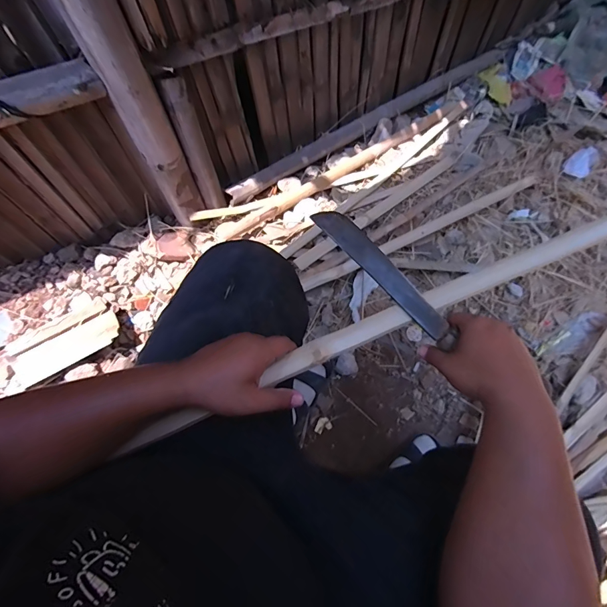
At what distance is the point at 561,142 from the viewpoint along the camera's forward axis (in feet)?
3.37

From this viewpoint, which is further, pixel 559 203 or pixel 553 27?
pixel 553 27

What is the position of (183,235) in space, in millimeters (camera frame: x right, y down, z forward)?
(-290, -164, 920)

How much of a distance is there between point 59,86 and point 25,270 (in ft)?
1.45

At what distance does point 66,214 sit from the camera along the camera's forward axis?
0.82 metres

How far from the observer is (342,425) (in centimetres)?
81.1

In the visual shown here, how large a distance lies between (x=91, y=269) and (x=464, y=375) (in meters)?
0.82

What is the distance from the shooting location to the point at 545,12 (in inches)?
45.17

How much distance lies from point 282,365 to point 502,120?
1.06 meters

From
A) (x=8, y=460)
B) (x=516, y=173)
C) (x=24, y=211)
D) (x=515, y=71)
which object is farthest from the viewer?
(x=515, y=71)

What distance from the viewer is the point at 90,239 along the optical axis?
88.3cm

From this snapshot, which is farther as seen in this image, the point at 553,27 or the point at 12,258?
the point at 553,27

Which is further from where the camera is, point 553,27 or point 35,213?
point 553,27

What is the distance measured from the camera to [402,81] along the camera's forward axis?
3.433 ft

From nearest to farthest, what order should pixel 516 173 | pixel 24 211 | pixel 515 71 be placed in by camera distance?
pixel 24 211 → pixel 516 173 → pixel 515 71

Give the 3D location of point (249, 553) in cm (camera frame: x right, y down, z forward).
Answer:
(-5.1, 24.1, 36.8)

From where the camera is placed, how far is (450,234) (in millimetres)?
943

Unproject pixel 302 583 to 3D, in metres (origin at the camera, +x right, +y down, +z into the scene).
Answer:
(0.000, 0.258, 0.352)

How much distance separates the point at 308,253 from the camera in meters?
0.89

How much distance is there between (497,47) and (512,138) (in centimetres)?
35.9

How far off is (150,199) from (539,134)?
3.380 ft

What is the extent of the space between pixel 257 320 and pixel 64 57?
1.717 ft

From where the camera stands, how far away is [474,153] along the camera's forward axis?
1046 millimetres
